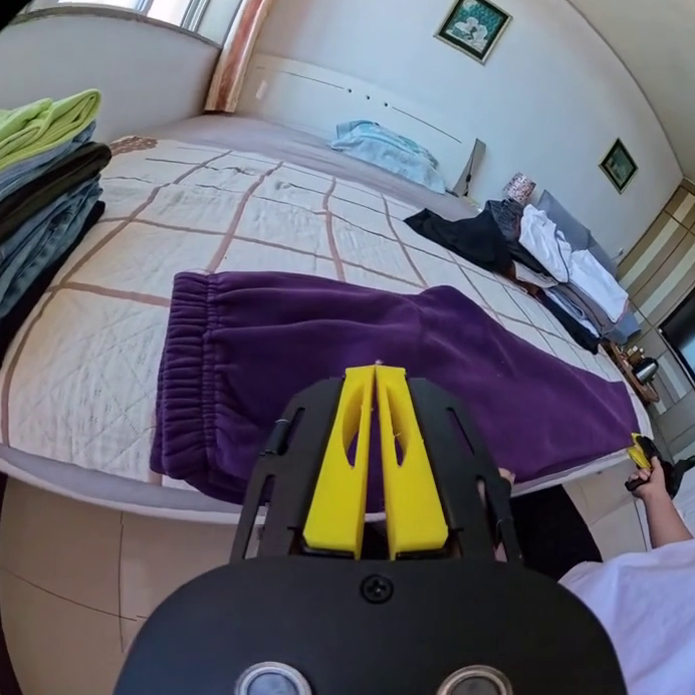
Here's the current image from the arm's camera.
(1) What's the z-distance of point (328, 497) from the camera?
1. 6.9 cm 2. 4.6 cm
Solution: 1.
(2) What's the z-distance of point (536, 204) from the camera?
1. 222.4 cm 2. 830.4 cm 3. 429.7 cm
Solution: 1.
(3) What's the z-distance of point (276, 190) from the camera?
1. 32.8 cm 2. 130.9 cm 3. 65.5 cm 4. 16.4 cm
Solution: 3.
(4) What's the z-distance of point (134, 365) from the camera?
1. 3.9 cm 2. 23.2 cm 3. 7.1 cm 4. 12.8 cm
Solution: 2.
